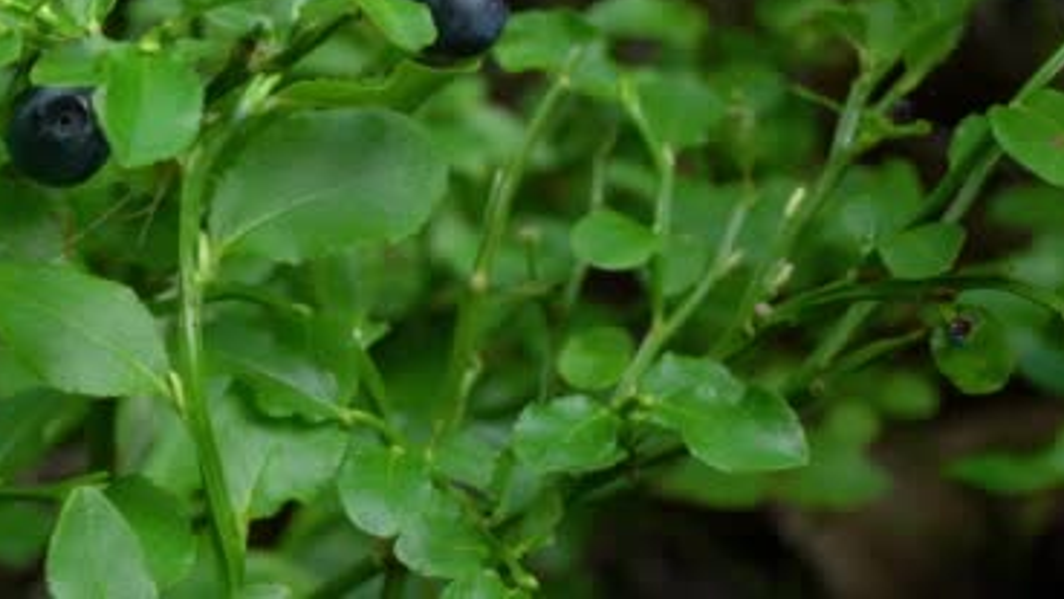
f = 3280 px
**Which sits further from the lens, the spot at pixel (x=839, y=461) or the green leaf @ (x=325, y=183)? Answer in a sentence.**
Comparing the spot at pixel (x=839, y=461) and the green leaf @ (x=325, y=183), the more distant object is the spot at pixel (x=839, y=461).

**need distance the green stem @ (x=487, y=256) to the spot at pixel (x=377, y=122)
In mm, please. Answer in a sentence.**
Measured in 3D, the distance from the green stem @ (x=487, y=256) to the spot at pixel (x=377, y=122) is 26 millimetres.

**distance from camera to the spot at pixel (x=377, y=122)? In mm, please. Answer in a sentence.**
The camera sees the spot at pixel (x=377, y=122) at a depth of 250 millimetres.

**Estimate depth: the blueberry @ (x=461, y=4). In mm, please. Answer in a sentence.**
Looking through the camera, the blueberry @ (x=461, y=4) is about 245 millimetres away.

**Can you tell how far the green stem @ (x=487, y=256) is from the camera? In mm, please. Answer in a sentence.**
Along the camera's viewing axis, the green stem @ (x=487, y=256) is 271 millimetres out.

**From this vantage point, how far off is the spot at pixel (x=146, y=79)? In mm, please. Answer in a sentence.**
The spot at pixel (x=146, y=79) appears at a camera distance of 232 millimetres.

